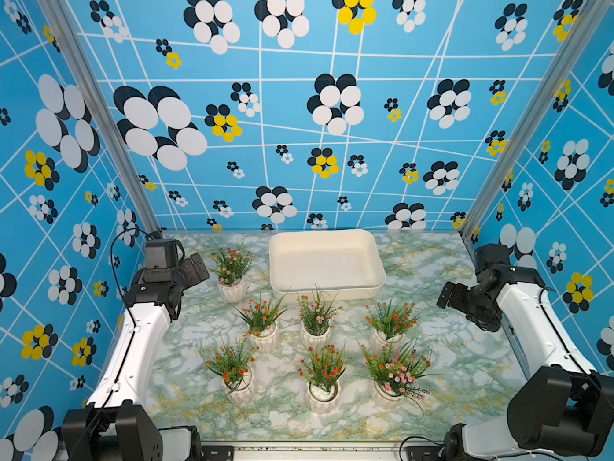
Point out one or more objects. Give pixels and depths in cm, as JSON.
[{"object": "middle centre potted gypsophila", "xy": [316, 313], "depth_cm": 85.9}, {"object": "front left potted gypsophila", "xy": [234, 364], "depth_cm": 78.7}, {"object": "middle left potted gypsophila", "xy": [261, 316], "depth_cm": 85.0}, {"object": "front centre potted gypsophila", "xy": [324, 369], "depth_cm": 74.4}, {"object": "white plastic storage box", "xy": [347, 263], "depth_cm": 115.1}, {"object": "front right pink potted gypsophila", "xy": [395, 373], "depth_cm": 73.4}]
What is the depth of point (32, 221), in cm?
69.1
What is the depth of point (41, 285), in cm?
71.4
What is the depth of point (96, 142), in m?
0.902
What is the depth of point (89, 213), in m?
0.880
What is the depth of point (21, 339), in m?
0.666
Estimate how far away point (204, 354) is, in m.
0.928
